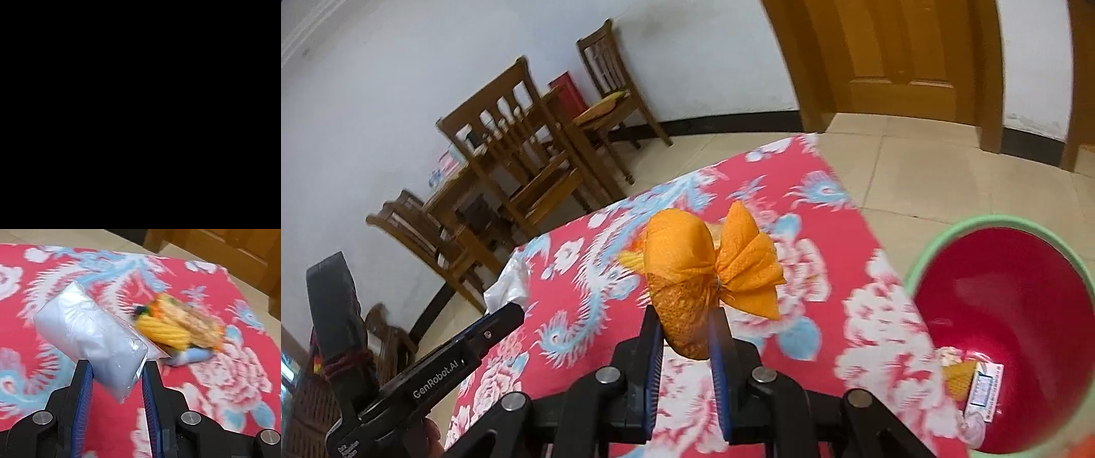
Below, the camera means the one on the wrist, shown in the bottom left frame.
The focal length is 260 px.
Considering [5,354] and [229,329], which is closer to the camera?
[5,354]

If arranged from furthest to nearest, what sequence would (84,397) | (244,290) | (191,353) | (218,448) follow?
(244,290) > (191,353) > (84,397) > (218,448)

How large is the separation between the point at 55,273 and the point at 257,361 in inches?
11.88

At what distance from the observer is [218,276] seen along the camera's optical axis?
0.45 metres

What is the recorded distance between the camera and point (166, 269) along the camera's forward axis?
41.8cm

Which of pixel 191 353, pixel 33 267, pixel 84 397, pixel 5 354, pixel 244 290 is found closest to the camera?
pixel 84 397

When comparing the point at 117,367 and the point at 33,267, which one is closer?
the point at 117,367

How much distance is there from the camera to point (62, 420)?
0.08 m

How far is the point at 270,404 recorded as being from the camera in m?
0.29

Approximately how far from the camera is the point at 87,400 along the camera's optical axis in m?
0.11

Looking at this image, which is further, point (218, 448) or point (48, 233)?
point (48, 233)

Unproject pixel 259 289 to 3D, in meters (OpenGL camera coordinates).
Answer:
(0.803, 0.330, -1.590)

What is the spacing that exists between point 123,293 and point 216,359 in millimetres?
150

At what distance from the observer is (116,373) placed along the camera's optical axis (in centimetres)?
11.5

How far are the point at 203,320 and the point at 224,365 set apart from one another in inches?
2.58

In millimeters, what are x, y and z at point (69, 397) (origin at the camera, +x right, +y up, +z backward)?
(-26, -21, -94)

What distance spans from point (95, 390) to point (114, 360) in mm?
137

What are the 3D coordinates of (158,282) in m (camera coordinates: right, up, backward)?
(0.028, 0.091, -0.385)

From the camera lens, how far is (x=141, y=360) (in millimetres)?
121

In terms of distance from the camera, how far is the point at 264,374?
317mm

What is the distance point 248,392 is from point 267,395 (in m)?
0.03

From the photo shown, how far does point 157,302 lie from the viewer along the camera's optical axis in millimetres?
269

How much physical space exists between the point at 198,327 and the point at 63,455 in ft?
0.74
